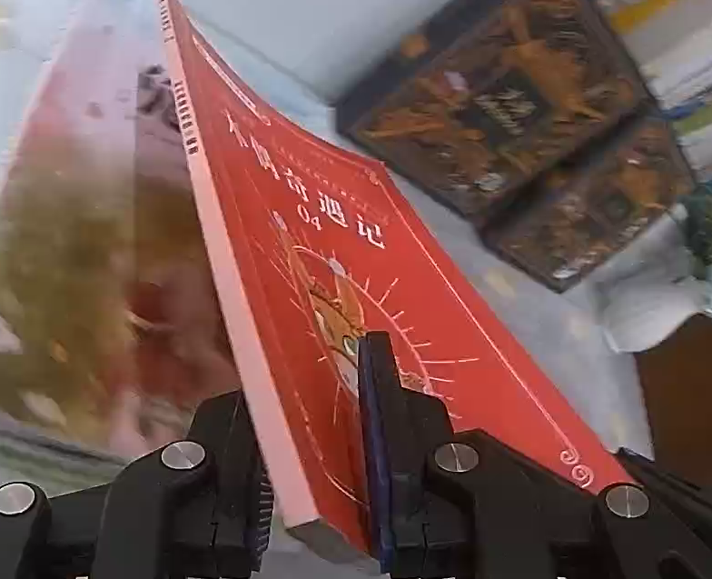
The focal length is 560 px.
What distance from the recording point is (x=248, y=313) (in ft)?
0.32

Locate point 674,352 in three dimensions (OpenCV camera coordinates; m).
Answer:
(0.514, 0.118, 0.800)

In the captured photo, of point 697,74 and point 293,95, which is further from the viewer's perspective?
point 697,74

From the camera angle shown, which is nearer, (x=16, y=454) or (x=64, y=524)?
(x=64, y=524)

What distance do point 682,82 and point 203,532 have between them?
25.54 inches

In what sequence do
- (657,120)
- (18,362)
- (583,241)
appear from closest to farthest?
(18,362)
(657,120)
(583,241)

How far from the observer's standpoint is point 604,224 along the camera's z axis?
0.59m

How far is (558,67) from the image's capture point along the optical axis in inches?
15.91

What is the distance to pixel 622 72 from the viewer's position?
412mm

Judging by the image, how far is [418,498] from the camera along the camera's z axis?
0.08 meters

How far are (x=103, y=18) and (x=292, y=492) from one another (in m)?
0.22

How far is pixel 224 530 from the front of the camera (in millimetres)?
72

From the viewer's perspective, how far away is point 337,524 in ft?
0.25

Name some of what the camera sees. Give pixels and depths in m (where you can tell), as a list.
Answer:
- brown cabinet (710,399): 0.737 m
- book (329,254)

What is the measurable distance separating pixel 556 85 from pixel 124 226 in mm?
373

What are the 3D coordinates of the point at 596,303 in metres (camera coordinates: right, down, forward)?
(0.366, 0.030, 0.802)

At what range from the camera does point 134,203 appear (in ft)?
0.62

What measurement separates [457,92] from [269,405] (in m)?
0.39
